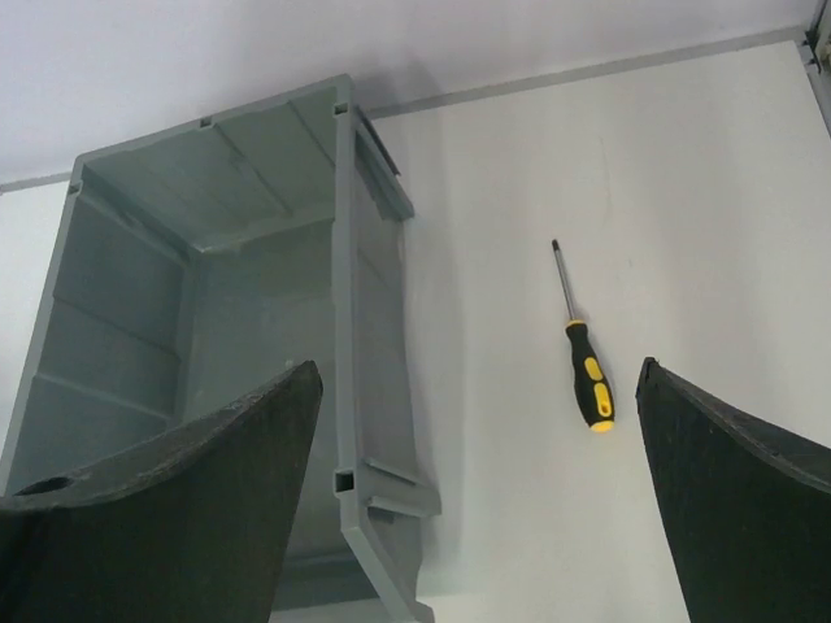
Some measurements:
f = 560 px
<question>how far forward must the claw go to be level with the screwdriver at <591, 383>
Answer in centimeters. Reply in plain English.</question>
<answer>It's 16.9 centimetres.</answer>
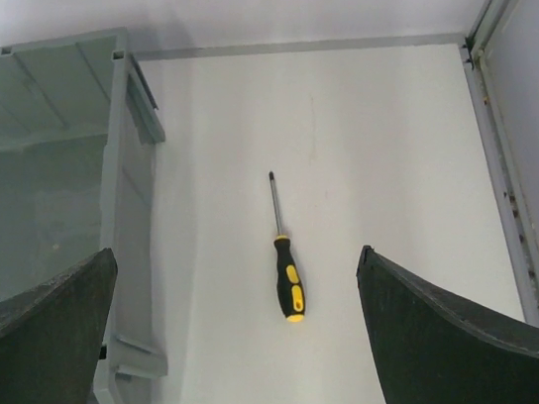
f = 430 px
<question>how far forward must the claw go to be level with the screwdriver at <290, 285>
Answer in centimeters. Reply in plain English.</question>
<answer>It's 15.6 centimetres.</answer>
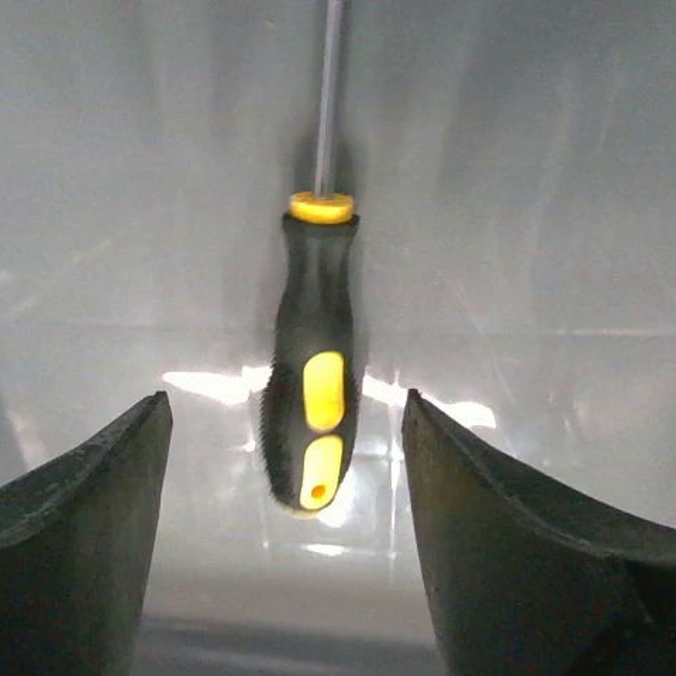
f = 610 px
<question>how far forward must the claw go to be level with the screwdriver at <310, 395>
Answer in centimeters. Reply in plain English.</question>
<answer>It's 1.6 centimetres.</answer>
